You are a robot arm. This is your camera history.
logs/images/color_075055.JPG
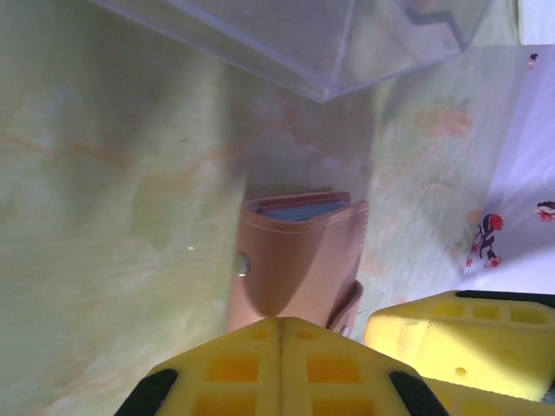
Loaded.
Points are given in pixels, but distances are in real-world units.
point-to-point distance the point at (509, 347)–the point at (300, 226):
79mm
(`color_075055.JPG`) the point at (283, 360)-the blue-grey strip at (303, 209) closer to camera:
the point at (283, 360)
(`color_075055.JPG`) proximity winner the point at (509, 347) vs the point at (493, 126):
the point at (509, 347)
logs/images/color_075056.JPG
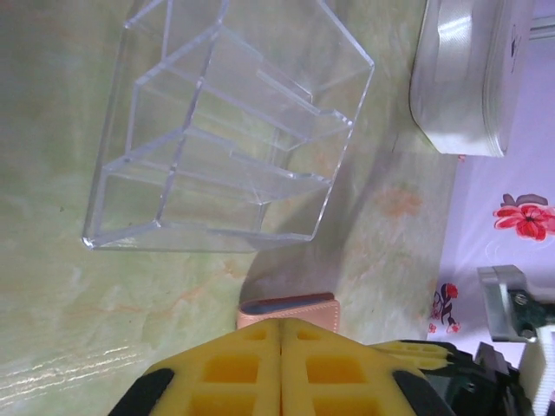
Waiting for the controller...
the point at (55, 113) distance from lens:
125mm
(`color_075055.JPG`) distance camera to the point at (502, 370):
110mm
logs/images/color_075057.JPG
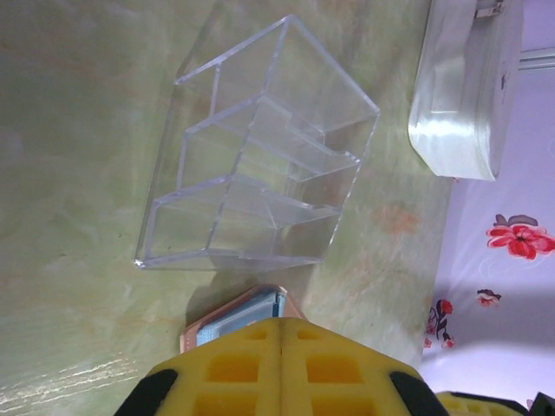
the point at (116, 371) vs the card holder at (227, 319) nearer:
the point at (116, 371)
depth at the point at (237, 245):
220mm
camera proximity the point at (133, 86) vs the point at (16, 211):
the point at (16, 211)
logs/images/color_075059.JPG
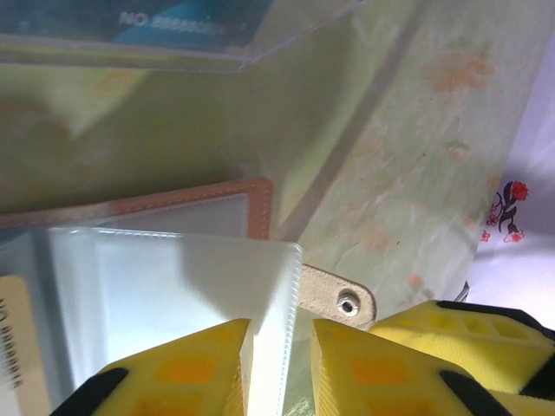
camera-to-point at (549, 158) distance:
507mm
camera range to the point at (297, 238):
169mm
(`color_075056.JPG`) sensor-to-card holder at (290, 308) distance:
221mm
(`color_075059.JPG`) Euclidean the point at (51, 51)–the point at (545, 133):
628mm
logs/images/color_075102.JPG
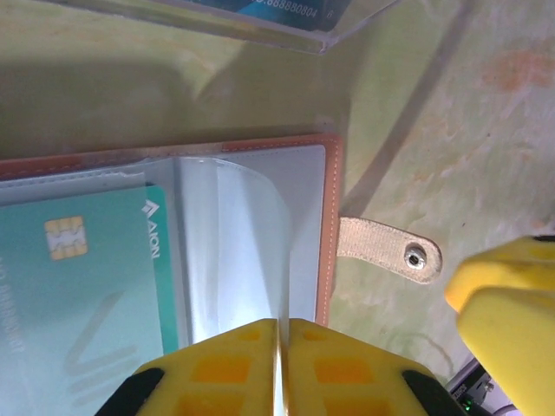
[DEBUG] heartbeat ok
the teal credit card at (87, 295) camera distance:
94mm
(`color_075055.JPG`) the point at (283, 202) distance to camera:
120mm
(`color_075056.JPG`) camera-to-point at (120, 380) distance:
161mm
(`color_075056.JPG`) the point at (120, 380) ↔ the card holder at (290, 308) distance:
104mm
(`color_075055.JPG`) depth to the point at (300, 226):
95mm
